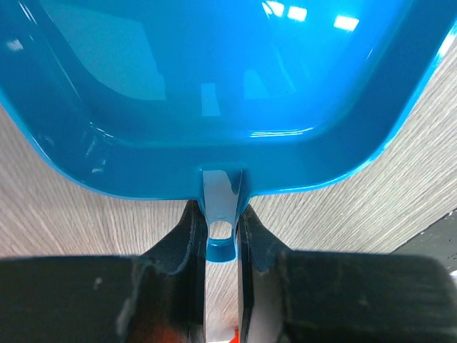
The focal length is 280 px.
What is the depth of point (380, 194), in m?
0.168
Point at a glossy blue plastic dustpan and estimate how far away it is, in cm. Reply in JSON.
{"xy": [218, 103], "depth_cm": 10.6}
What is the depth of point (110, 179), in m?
0.105
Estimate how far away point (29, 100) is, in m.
0.080
